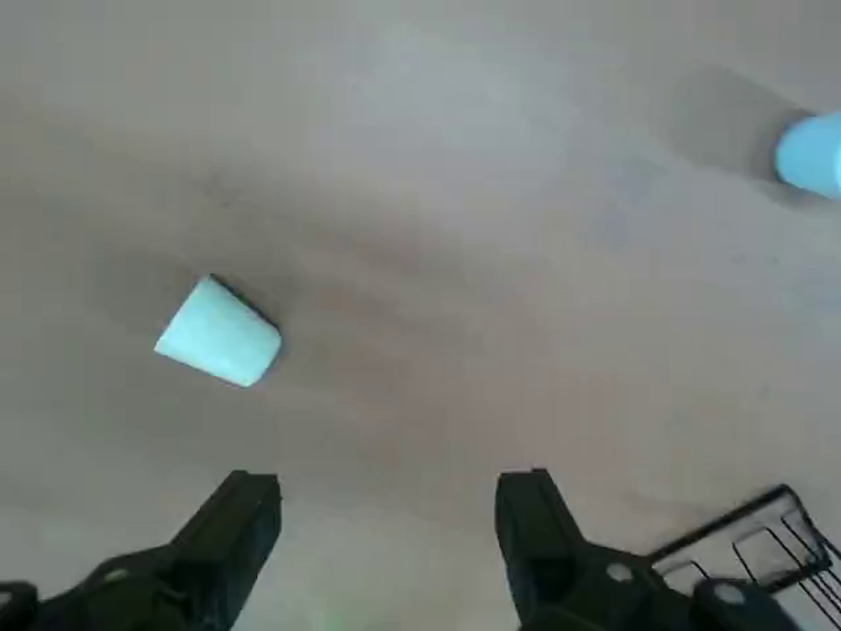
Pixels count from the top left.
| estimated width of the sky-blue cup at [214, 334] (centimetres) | 8.4 |
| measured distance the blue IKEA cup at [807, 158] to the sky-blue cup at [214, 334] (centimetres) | 49.3 |
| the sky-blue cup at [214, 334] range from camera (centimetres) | 40.9 |
